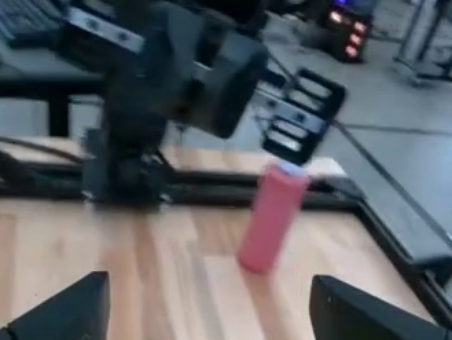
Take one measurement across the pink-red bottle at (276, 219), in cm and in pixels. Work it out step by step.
True span ≈ 4.8 cm
Edge pixels: (252, 211), (291, 225)
Span in pixels = √((291 - 252)² + (225 - 211)²) = 41 px
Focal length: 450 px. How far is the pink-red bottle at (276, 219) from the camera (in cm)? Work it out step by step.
Distance = focal length · true span / span in pixels = 450 · 4.8 / 41 = 52.7 cm
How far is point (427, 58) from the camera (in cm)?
467.0
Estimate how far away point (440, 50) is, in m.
4.72
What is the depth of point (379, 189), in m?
2.68
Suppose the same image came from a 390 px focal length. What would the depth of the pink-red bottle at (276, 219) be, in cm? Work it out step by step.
Distance = focal length · true span / span in pixels = 390 · 4.8 / 41 = 45.7 cm
